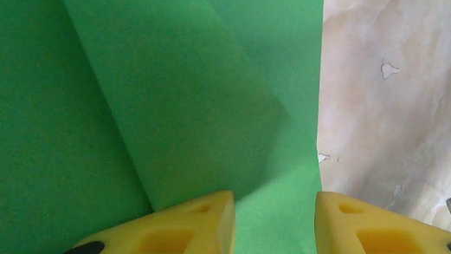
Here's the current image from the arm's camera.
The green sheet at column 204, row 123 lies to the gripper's left.
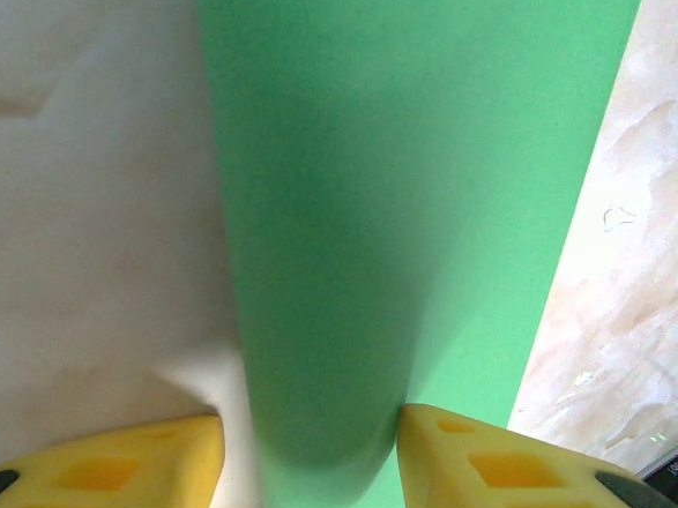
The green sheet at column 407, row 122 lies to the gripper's right.
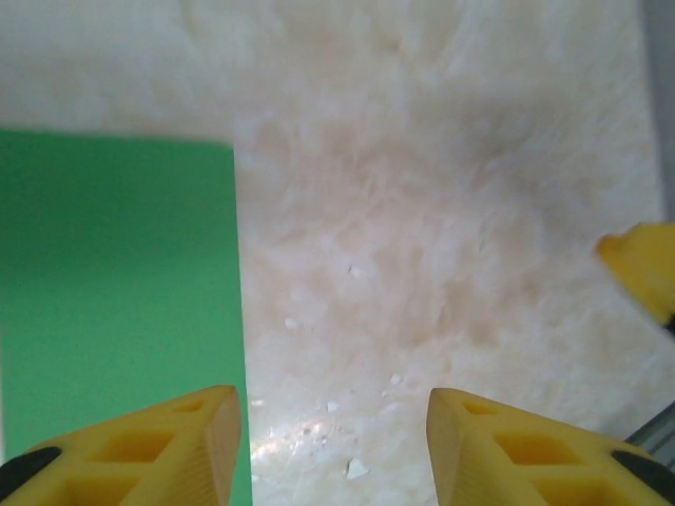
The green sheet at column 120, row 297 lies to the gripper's left.
